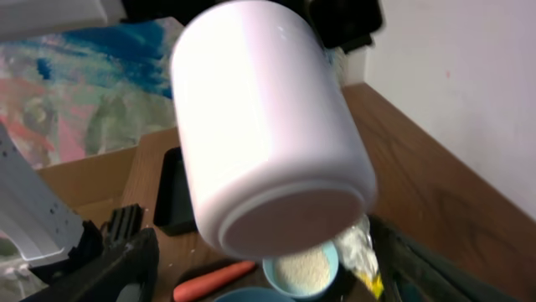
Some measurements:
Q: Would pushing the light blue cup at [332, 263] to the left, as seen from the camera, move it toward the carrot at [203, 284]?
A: Yes
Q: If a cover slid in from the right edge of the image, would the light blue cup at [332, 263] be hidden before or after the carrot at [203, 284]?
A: Before
